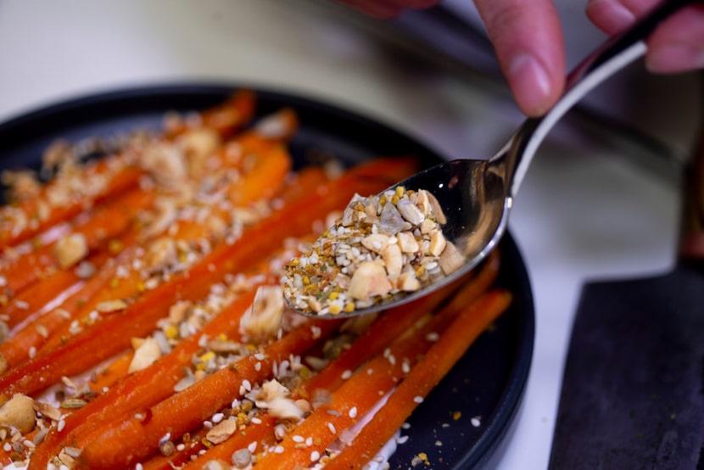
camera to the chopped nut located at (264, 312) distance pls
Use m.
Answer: 0.292 m
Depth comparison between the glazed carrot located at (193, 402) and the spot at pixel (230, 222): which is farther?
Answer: The spot at pixel (230, 222)
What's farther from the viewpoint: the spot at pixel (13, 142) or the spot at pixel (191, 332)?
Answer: The spot at pixel (13, 142)
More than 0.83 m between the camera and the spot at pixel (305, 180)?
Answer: No
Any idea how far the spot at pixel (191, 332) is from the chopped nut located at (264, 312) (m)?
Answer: 0.024 m
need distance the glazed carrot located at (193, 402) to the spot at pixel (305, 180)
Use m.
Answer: 0.112 m
